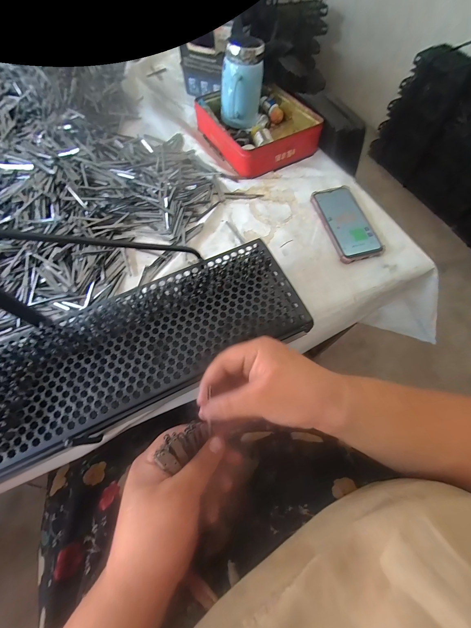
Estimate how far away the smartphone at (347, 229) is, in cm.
47.0
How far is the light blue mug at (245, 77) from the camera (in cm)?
54.7
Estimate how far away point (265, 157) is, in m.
0.545
